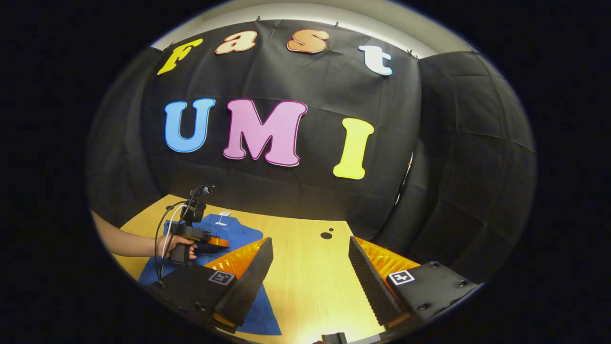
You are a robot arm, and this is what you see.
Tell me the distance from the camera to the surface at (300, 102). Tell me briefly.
22.7 inches or so.

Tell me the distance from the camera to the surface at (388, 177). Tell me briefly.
28.5 inches or so.

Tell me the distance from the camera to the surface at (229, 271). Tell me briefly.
3.0 inches or so.

